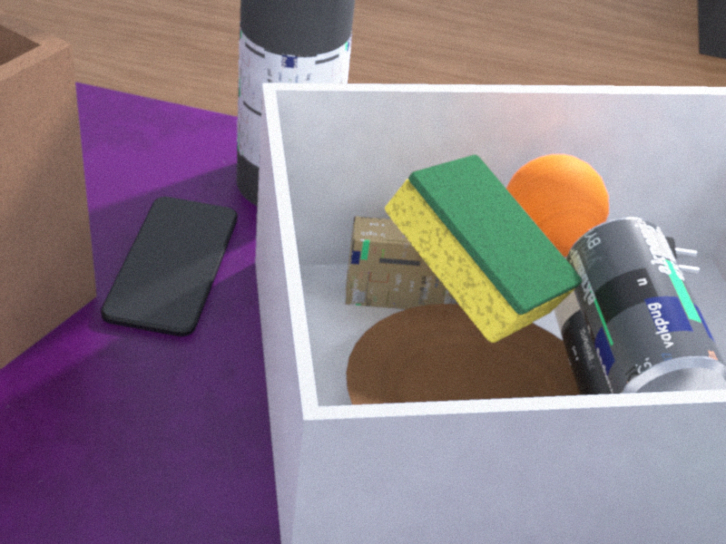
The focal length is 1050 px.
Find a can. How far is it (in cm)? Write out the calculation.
Position in the image: (642, 312)
Edges: (590, 333), (692, 295)
Size in the image = sqrt((692 - 590)**2 + (333 - 295)**2) = 109 px
Physical size ~ 6.3 cm
Distance from the camera = focal length * physical size / size in the image = 1050 * 6.3 / 109 = 60.7 cm
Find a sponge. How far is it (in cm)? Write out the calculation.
Position in the image: (482, 246)
Edges: (422, 169), (541, 317)
Size in the image = sqrt((541 - 422)**2 + (317 - 169)**2) = 190 px
Physical size ~ 11.7 cm
Distance from the camera = focal length * physical size / size in the image = 1050 * 11.7 / 190 = 64.7 cm
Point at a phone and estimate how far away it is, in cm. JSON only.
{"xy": [171, 267], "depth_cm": 82.1}
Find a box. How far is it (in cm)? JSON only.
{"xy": [389, 269], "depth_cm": 79.2}
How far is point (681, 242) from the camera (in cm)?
88.8
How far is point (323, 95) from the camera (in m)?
0.738
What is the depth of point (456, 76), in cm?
232.3
